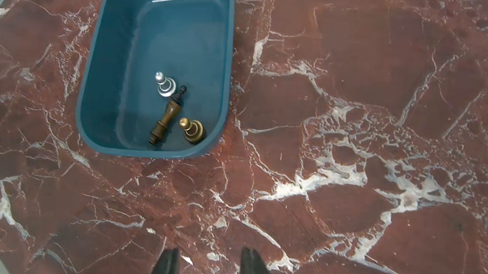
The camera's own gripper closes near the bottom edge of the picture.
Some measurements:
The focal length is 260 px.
Is the silver pawn seen at column 166, row 85 beyond where the jaws end up after a 50 cm advance along their pointing direction? True or false? -> False
In which lateral direction, left or right, does the gold pawn seen at column 192, row 126 sit relative to the gripper? -> Left
lateral delta fingertips to the silver pawn seen at column 166, row 85 -> Left 5.3 cm
